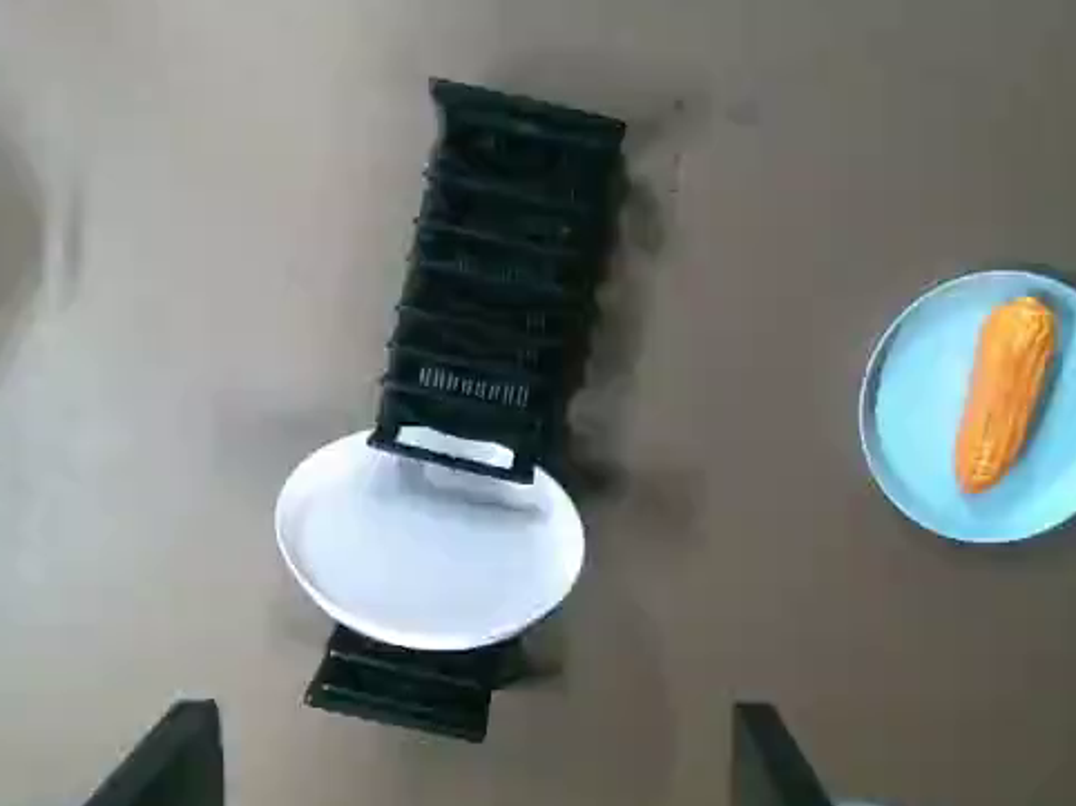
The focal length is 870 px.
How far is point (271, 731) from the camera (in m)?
0.636
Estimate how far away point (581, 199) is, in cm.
55.7
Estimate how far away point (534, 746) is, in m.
0.633
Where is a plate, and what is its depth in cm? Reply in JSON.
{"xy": [916, 376], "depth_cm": 59.1}
